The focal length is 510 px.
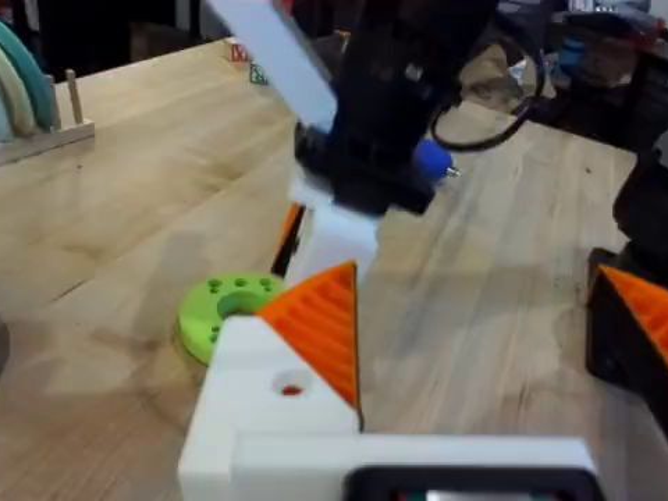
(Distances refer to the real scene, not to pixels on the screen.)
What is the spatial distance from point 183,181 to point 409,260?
0.252 meters

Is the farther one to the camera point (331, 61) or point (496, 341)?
point (331, 61)

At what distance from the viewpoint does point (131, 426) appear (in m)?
0.307

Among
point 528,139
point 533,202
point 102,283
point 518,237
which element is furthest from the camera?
point 528,139

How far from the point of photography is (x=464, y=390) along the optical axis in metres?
0.368

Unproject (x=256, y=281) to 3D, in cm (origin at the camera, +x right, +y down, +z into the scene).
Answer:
(-6.0, 2.5, 40.0)

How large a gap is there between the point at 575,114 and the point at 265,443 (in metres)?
1.904

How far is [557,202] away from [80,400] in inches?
22.68

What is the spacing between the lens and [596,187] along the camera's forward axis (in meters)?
0.704

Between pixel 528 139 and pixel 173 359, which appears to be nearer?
pixel 173 359

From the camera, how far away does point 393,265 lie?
481mm

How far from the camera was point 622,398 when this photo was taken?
0.383 metres

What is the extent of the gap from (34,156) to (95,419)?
34.3 cm

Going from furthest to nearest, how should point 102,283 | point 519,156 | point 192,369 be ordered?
point 519,156
point 102,283
point 192,369

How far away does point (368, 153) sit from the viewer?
9.64 inches

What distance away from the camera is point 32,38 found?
246.2cm

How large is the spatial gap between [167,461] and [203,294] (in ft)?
0.404

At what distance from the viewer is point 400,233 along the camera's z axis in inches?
20.80

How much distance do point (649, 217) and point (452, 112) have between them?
0.512 m

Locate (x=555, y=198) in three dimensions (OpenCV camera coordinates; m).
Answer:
(0.292, -0.069, 0.654)

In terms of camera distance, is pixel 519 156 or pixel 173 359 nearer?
pixel 173 359

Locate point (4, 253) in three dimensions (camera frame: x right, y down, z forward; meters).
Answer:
(-0.259, 0.003, 0.412)

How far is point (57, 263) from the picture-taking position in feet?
1.353
